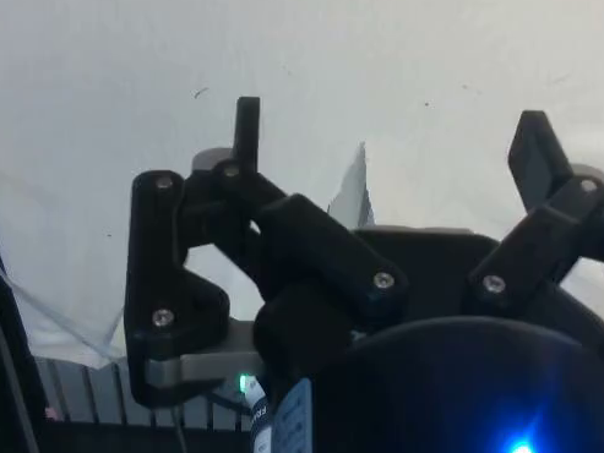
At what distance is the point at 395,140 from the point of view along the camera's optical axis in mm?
676

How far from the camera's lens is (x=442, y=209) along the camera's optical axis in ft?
2.41

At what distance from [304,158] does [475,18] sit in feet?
0.65

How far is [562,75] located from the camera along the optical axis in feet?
2.04

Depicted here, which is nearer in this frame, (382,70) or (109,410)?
(382,70)

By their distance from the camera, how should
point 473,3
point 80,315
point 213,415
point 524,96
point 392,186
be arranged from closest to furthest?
point 473,3 < point 524,96 < point 392,186 < point 80,315 < point 213,415

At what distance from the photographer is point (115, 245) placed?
79.4 centimetres

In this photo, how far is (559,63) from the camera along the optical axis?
614mm

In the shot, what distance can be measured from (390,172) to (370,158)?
0.03m

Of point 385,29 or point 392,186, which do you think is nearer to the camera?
point 385,29

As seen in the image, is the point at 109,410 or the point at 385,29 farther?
the point at 109,410

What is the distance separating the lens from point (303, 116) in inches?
26.06

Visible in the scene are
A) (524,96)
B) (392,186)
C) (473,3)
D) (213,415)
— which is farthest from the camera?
(213,415)

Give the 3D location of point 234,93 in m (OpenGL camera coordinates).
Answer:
(-0.059, 0.116, -0.648)

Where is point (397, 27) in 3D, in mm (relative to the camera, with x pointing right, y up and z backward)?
(76, 159, -596)

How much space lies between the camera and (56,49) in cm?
62.2

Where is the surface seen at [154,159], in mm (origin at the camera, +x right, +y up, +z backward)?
(-140, 63, -705)

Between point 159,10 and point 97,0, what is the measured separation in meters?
0.05

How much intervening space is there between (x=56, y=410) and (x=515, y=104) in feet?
2.43

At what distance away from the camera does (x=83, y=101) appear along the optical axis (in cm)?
65.8

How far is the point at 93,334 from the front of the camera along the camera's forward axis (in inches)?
35.79

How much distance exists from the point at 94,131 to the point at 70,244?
164 millimetres

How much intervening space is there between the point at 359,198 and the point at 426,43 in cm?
17.7
